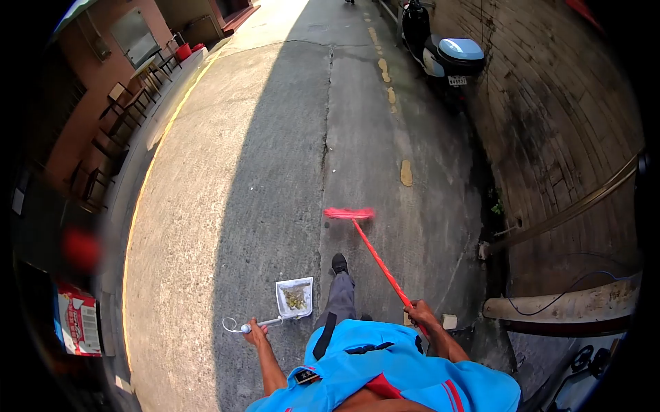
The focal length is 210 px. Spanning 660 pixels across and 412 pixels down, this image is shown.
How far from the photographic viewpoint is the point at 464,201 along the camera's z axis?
1.439 m

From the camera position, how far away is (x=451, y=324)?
42.27 inches

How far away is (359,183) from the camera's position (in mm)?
1602

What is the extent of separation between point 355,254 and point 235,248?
2.995 ft

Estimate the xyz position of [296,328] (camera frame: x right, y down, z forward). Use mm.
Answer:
(-224, 867, 1238)

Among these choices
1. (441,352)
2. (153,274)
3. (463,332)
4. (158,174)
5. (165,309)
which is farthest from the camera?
(158,174)

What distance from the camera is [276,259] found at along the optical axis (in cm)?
144.1

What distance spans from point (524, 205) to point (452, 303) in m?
0.838

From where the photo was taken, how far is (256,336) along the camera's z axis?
1.716 ft

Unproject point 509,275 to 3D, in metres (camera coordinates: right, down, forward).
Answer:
(1.312, 0.541, 1.046)

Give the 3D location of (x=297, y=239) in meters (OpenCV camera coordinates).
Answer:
(-0.228, 0.273, 1.488)

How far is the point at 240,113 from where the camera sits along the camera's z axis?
2.075m

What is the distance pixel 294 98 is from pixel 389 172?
1302 millimetres

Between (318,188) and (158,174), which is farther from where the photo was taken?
(158,174)

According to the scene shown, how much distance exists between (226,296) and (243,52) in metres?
3.548

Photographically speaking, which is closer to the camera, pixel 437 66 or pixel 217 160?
pixel 437 66

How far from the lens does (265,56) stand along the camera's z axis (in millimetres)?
2564

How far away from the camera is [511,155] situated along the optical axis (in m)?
1.058

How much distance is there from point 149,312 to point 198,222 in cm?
112.7

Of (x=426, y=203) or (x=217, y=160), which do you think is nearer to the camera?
(x=426, y=203)

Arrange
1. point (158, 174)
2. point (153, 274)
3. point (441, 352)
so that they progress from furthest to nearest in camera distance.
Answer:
point (158, 174), point (153, 274), point (441, 352)

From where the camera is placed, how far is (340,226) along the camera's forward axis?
149.1 cm

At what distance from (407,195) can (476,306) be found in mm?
1028
